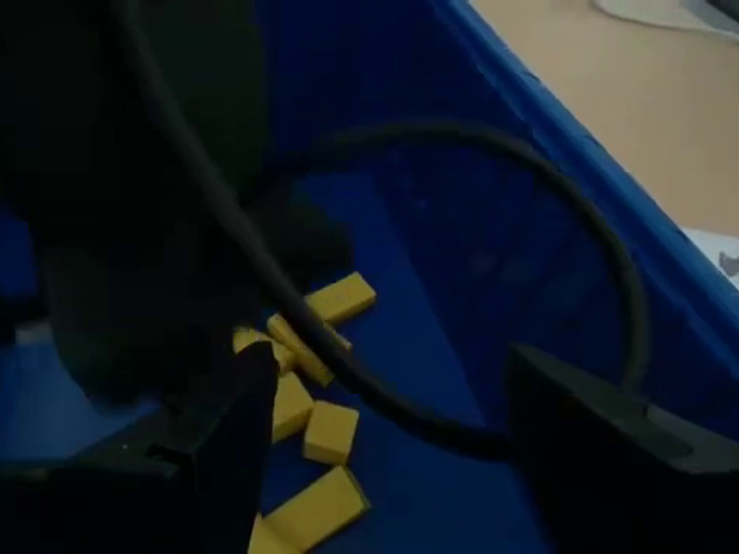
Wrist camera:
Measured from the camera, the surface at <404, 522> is 32.3 cm away.
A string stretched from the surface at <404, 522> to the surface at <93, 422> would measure 21.9 cm.
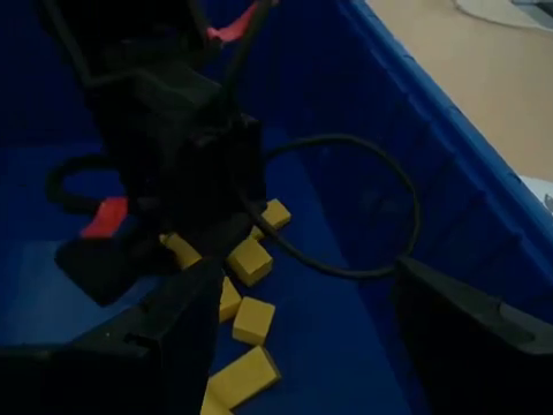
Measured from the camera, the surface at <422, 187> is 27.2 cm away.
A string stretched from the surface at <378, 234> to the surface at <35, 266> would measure 32.6 cm.
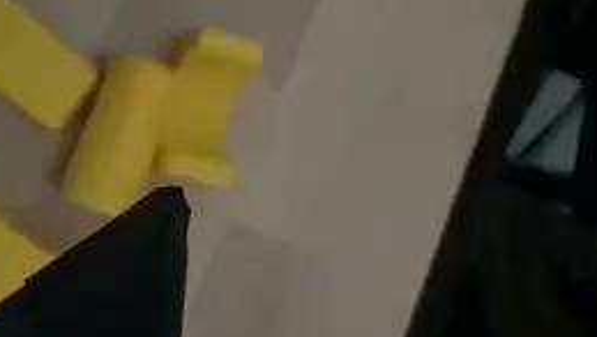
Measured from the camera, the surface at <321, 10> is 34.7 cm away.
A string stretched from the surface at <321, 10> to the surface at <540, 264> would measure 27.3 cm.
